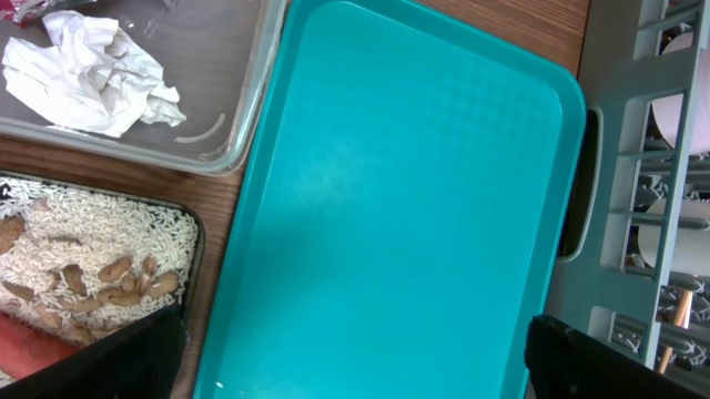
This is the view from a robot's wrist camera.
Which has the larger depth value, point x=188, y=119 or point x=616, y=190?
point x=616, y=190
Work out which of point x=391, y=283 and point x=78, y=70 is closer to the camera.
point x=78, y=70
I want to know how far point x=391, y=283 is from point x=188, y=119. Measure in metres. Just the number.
0.212
